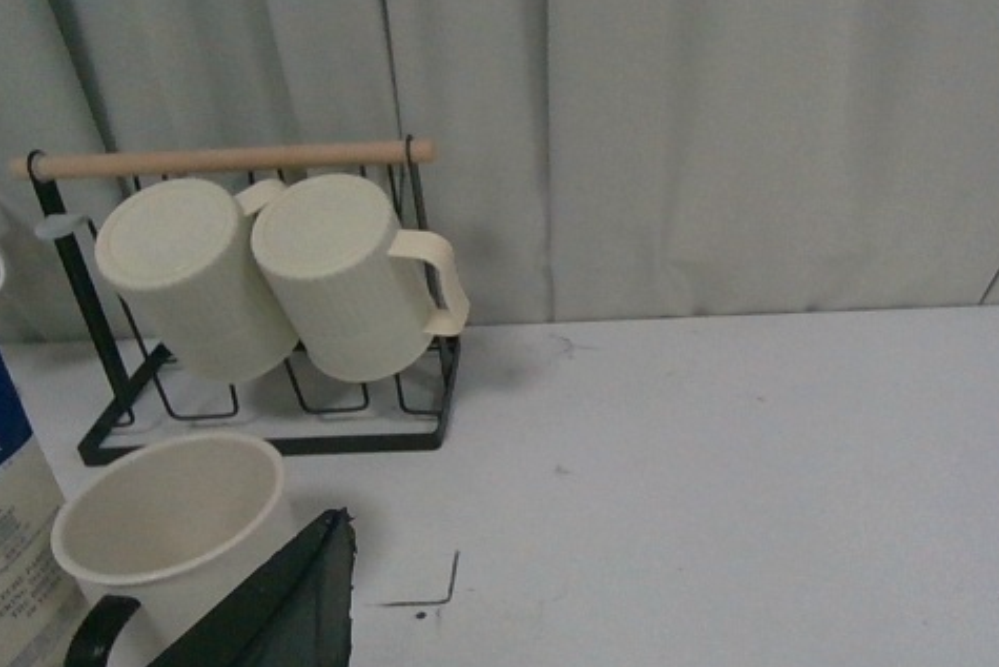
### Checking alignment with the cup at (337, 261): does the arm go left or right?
left

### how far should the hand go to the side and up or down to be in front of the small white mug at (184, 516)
left by 0.211 meters and down by 0.217 meters

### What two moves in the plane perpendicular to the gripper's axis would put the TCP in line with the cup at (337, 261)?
left by 0.138 meters and down by 0.113 meters

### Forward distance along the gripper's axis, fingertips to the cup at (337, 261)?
0.304 meters

